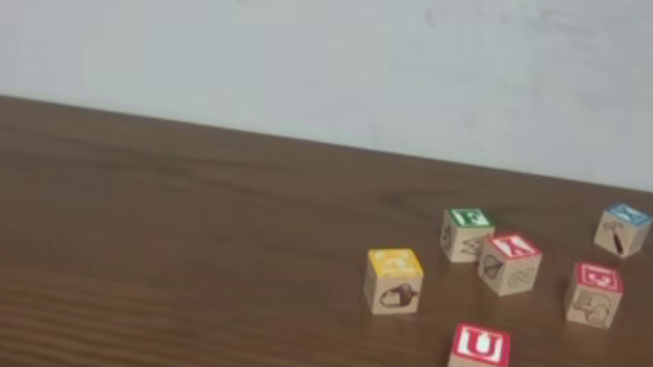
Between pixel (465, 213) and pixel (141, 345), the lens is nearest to pixel (141, 345).
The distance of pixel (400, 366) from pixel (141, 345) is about 14.5 centimeters.
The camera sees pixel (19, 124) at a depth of 60.4 centimeters.
